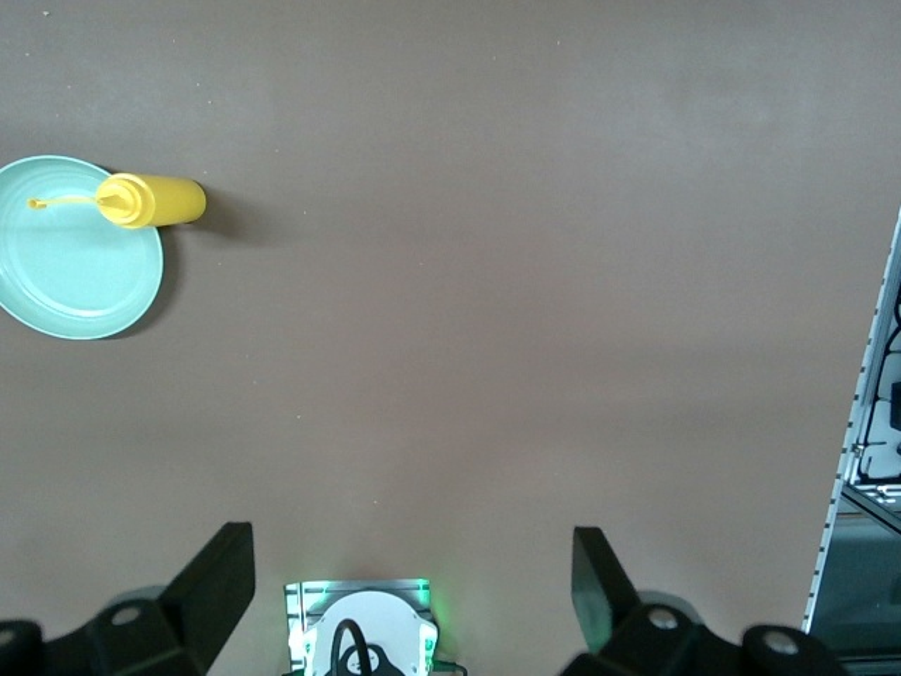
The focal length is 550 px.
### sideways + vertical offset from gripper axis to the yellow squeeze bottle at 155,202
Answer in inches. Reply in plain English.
In the gripper's own frame, pointing the fingers straight at the yellow squeeze bottle at 155,202 calls for a shift of 10 inches to the left and 6 inches up.

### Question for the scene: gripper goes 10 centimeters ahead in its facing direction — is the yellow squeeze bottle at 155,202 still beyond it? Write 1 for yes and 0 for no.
1

